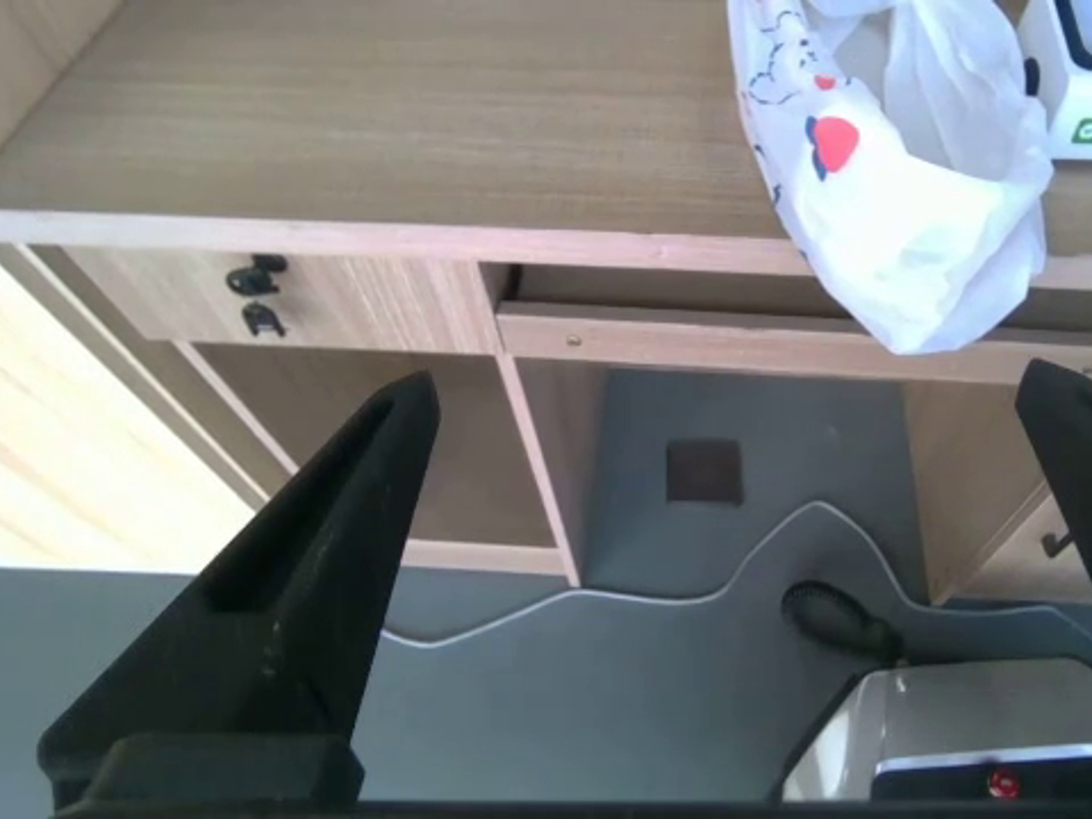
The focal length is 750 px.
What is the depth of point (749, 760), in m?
0.94
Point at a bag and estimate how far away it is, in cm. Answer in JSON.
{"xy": [906, 183], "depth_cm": 33.0}
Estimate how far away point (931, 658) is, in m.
1.00
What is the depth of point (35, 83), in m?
0.51
